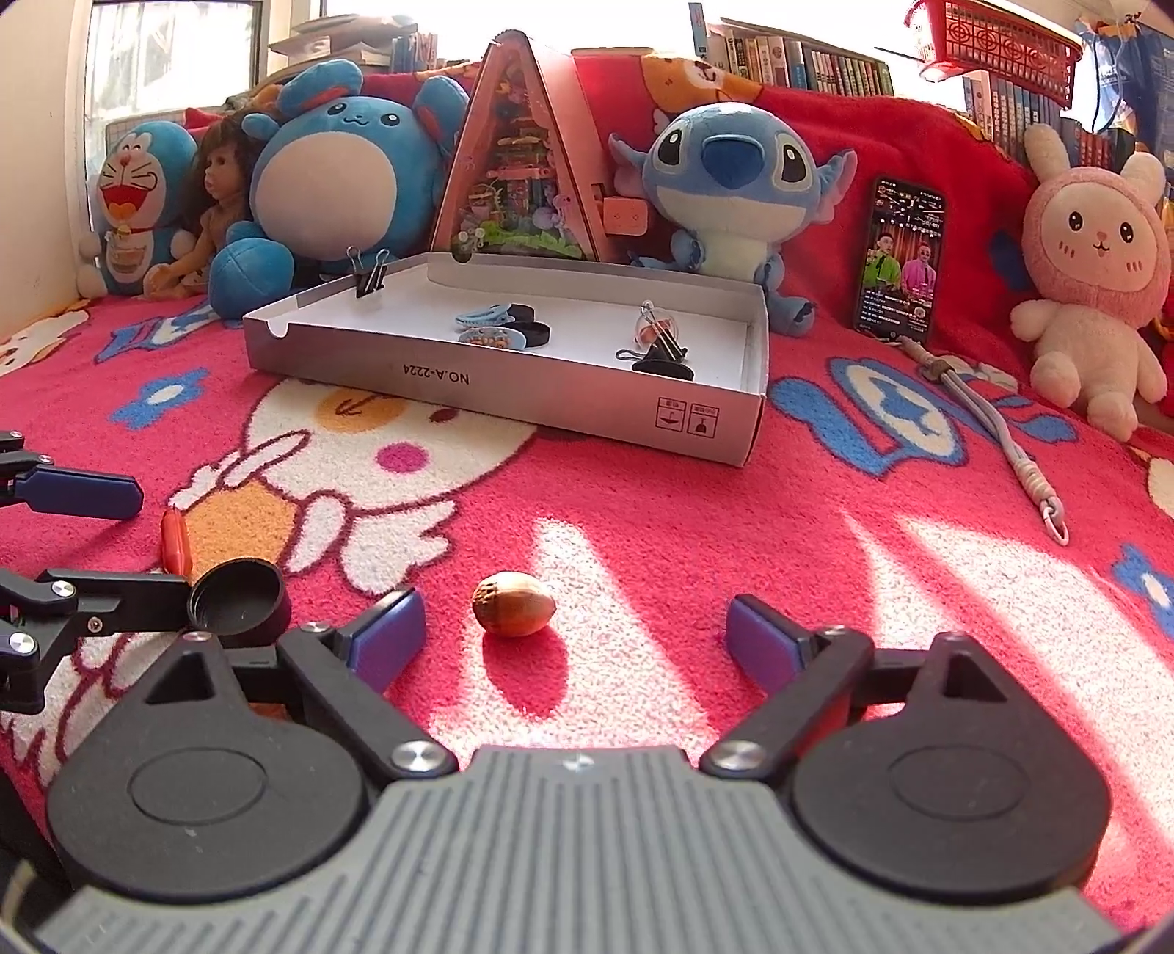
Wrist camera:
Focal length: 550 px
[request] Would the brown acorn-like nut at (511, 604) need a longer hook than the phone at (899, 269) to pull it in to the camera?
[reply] no
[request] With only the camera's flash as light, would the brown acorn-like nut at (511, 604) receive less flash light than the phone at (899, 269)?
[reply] no
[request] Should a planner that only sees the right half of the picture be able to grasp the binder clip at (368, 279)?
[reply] no
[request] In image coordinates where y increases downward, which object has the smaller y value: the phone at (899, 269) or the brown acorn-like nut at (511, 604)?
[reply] the phone
